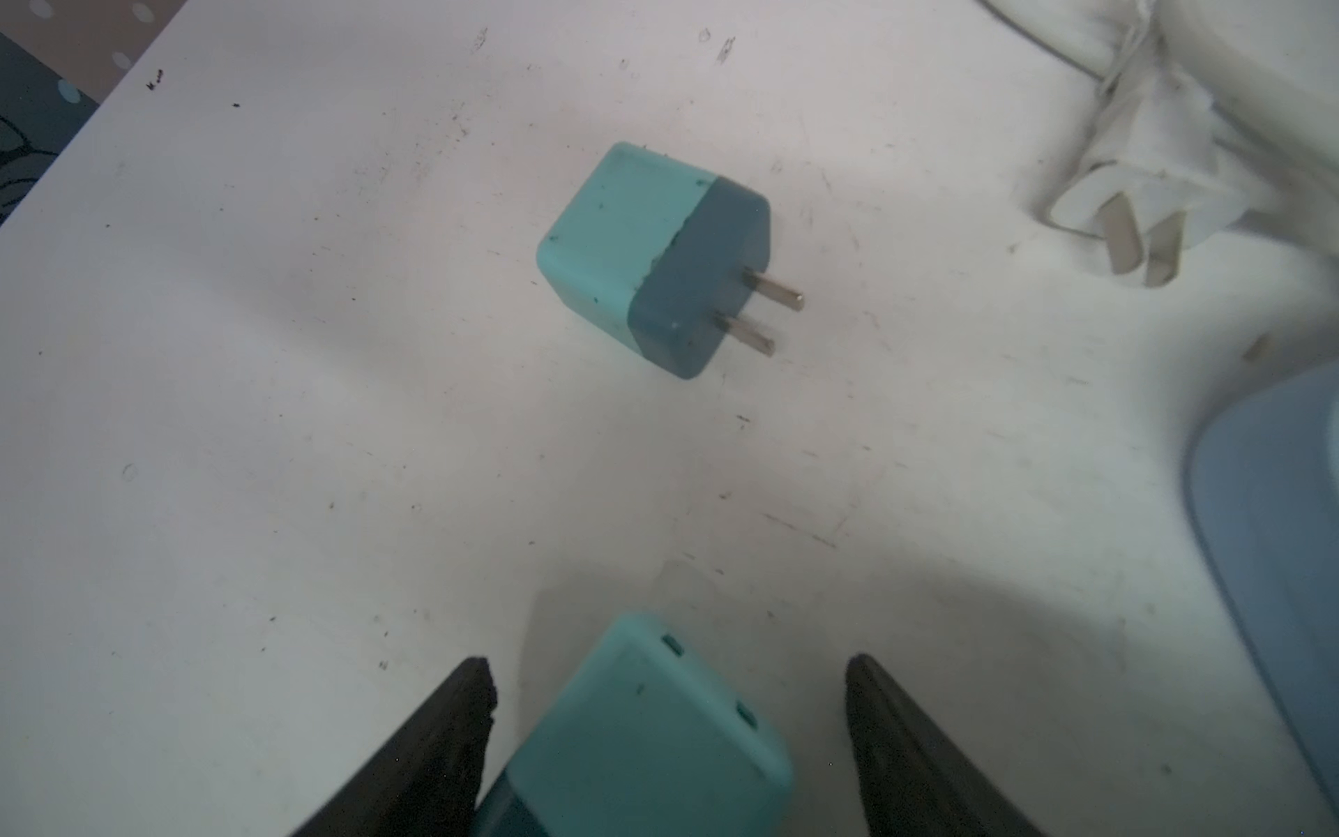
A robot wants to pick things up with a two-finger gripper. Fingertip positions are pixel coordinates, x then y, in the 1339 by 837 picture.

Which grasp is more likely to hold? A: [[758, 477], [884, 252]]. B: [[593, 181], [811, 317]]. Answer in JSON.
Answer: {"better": "B", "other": "misses"}

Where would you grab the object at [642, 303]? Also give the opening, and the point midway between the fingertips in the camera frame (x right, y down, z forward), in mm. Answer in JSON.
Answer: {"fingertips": [[639, 444], [770, 176]], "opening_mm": 78, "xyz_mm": [11, -26, 122]}

